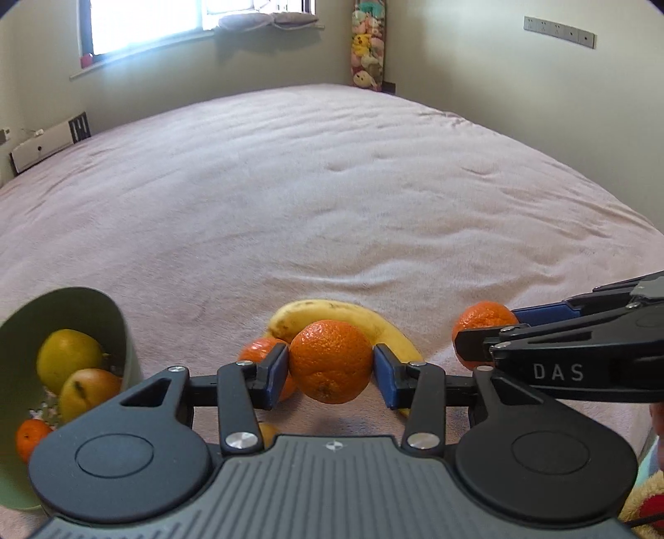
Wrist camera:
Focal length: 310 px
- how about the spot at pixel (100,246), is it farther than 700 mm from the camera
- no
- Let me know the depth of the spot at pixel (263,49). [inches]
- 68.5 in
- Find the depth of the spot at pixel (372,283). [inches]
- 11.8 in
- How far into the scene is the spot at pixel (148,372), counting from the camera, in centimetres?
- 22.5 cm
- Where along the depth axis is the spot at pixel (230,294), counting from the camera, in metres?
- 0.292 m
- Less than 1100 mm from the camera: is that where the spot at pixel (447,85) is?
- no
